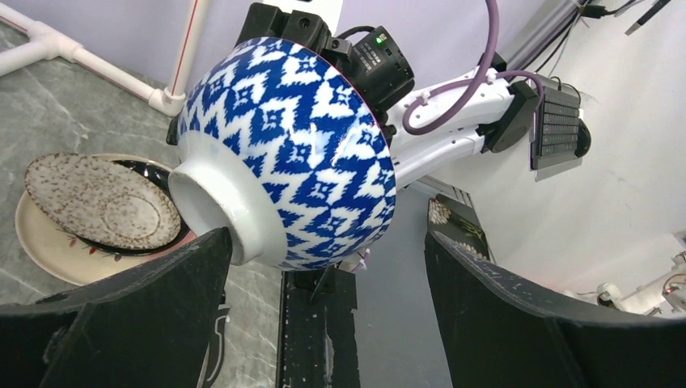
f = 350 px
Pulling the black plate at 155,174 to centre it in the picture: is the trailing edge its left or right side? left
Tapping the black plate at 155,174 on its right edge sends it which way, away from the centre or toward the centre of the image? away from the centre
